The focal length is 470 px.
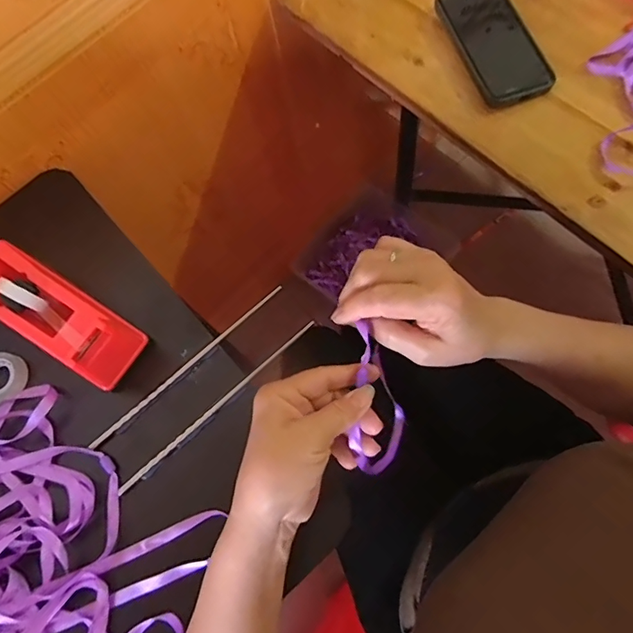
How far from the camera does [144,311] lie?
2.178 ft

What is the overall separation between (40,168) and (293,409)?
1.458ft

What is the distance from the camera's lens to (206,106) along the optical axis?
655 millimetres

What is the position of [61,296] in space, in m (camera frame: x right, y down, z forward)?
(-0.223, -0.017, 0.409)

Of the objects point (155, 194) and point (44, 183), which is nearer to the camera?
point (44, 183)

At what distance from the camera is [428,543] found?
481 millimetres

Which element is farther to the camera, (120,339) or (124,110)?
(124,110)

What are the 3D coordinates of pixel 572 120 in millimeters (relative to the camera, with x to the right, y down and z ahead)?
(271, -207, 493)

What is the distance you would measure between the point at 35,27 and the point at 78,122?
0.359ft

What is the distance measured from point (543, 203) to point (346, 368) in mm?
291

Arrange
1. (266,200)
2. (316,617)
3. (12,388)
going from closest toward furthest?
(12,388) < (266,200) < (316,617)

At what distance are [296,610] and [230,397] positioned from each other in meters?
0.84

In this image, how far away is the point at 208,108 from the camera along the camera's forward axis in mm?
659

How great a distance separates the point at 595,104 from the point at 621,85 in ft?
0.10

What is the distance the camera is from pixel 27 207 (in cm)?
56.1

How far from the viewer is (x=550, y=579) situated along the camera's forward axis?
286 mm

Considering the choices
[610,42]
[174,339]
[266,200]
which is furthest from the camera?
[266,200]

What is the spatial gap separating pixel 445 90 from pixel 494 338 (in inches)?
12.94

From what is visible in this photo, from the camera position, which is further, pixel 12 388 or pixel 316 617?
pixel 316 617

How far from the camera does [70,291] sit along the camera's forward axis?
0.41m

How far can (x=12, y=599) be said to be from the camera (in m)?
0.38

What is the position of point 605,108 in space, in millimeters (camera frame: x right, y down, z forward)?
(302, -218, 487)

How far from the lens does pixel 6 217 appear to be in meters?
0.55
